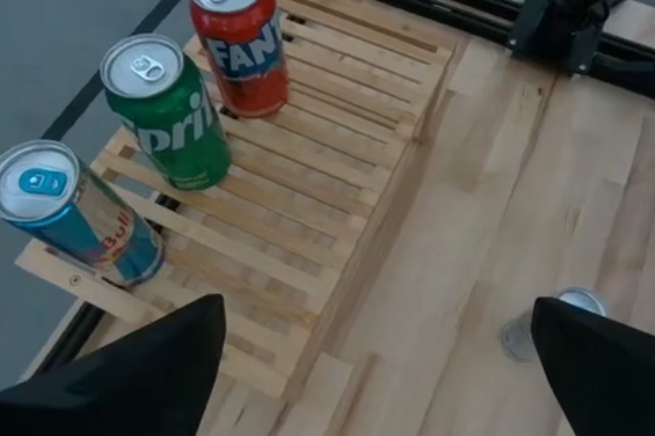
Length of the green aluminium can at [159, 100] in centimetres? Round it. About 13 cm
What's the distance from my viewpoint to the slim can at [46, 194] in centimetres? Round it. About 24 cm
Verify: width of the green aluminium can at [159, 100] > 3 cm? Yes
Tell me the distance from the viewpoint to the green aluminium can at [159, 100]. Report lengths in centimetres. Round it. About 28 cm
